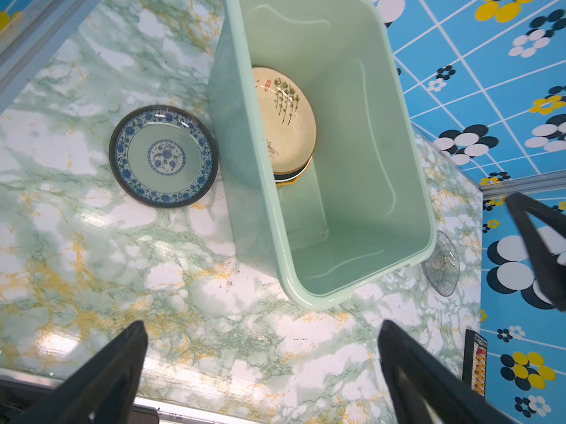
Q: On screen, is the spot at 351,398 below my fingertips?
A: Yes
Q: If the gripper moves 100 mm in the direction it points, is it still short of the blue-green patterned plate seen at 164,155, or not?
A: Yes
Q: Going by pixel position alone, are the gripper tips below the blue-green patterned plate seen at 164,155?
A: Yes
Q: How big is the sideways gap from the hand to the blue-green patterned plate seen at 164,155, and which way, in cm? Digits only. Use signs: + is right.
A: -14.5
